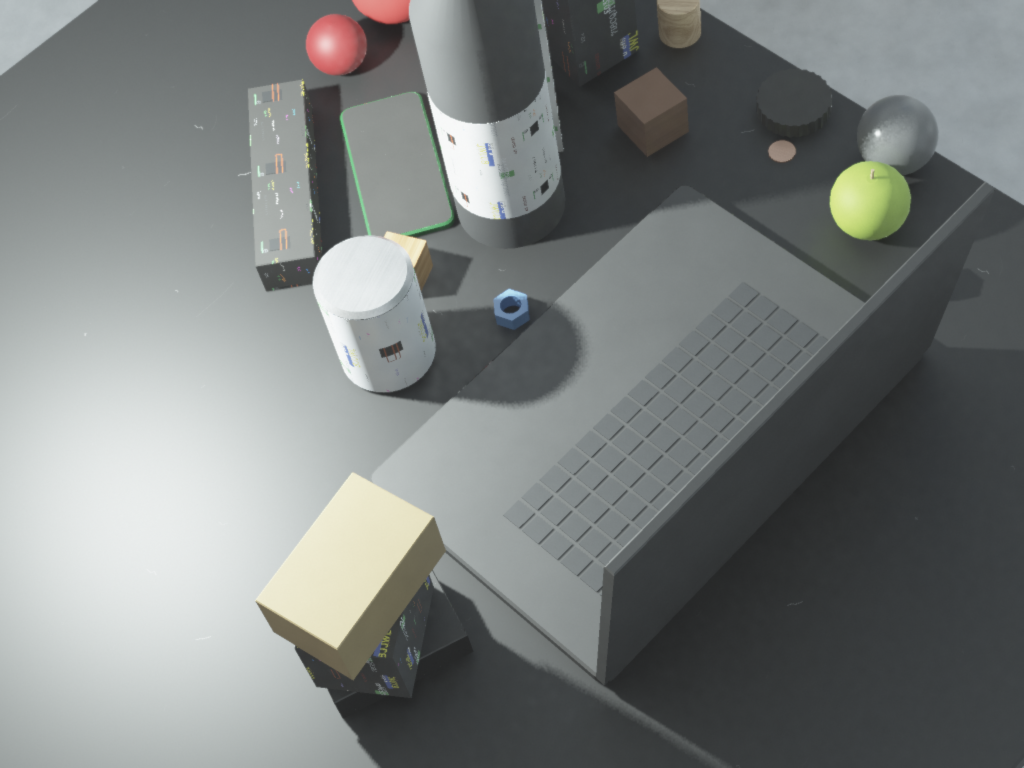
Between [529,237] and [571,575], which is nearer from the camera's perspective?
[571,575]

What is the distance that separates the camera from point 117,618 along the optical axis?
1.30 m

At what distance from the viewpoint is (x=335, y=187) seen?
1.48 meters

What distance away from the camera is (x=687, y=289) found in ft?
4.50

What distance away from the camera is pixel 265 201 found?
1434 millimetres

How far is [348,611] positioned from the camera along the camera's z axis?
3.647 ft

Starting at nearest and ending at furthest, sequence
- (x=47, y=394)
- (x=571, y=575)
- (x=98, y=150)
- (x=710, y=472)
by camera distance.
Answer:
(x=710, y=472)
(x=571, y=575)
(x=47, y=394)
(x=98, y=150)

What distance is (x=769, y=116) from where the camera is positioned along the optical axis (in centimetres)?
144.5

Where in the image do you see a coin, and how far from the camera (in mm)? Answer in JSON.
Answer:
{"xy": [782, 151], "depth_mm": 1440}

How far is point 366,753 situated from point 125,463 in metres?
0.31

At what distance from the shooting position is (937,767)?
1.17 m

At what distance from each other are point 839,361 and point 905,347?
15.8 cm

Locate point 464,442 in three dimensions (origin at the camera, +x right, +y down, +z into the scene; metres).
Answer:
(-0.035, 0.043, 1.324)

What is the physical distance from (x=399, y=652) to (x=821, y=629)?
29.3 centimetres

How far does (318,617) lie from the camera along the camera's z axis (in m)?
1.11

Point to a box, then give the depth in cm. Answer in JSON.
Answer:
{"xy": [352, 575], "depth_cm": 112.4}

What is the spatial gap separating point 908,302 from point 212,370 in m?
0.55

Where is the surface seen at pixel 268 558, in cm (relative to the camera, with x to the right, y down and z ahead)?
(-17.8, 12.8, 130.7)
